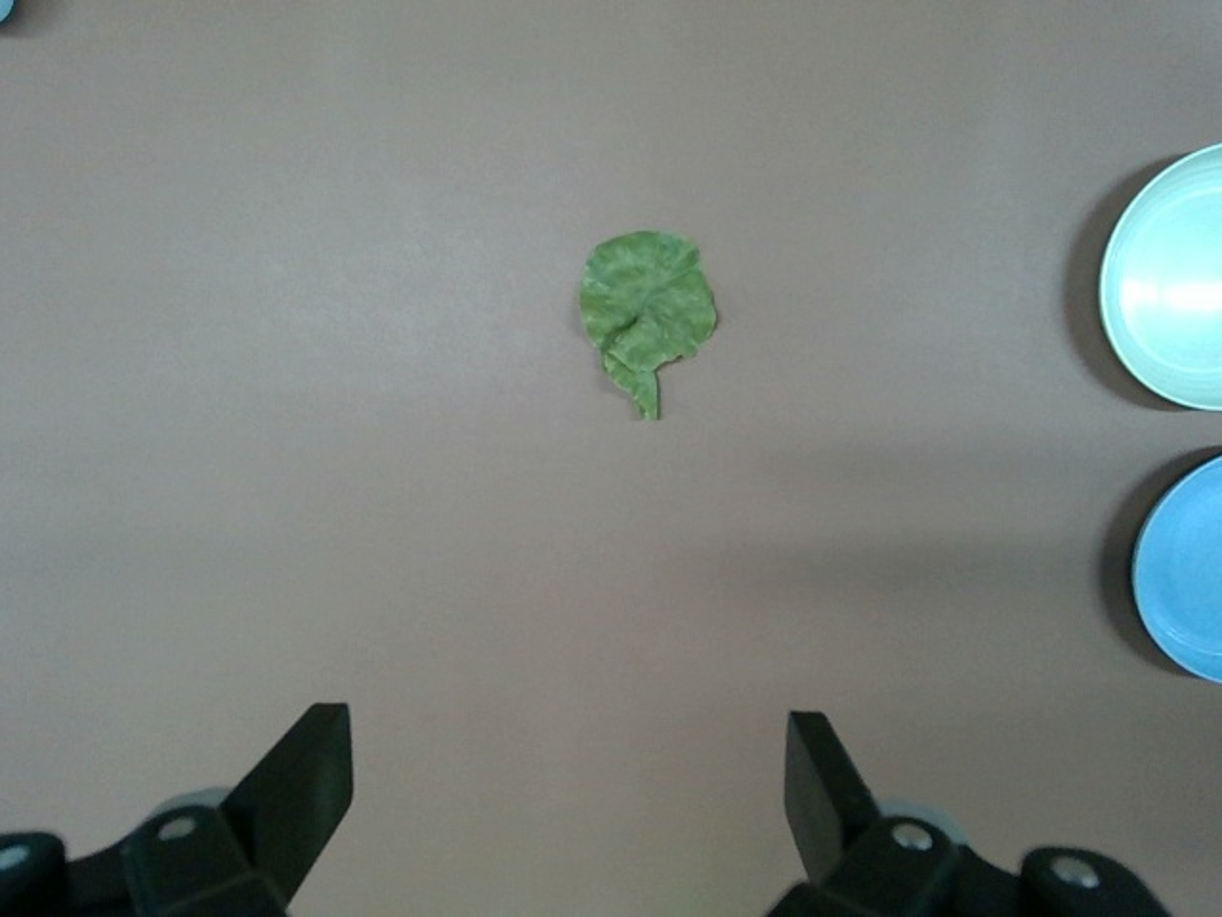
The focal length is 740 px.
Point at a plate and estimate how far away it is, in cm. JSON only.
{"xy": [1159, 277], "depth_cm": 56.5}
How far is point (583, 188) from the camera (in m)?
0.579
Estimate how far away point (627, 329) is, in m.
0.585
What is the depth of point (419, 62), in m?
0.572
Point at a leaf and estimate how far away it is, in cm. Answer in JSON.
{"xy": [646, 297], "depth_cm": 58.4}
